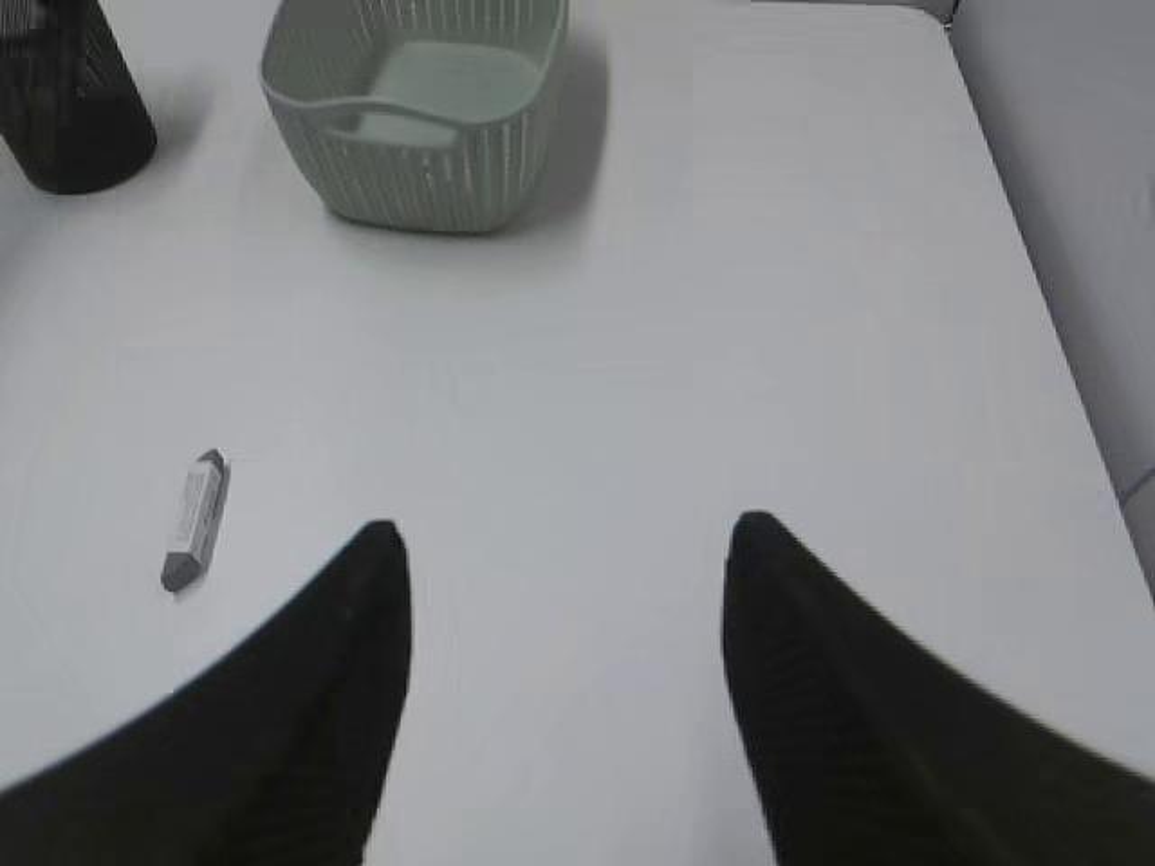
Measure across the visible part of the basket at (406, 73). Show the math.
True size ~ 14.0 cm
Edges: (275, 116), (553, 116)
Apparent size = 553 - 275 = 278 px
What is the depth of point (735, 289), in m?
0.490
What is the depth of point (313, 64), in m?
0.508
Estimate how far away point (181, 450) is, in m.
0.425
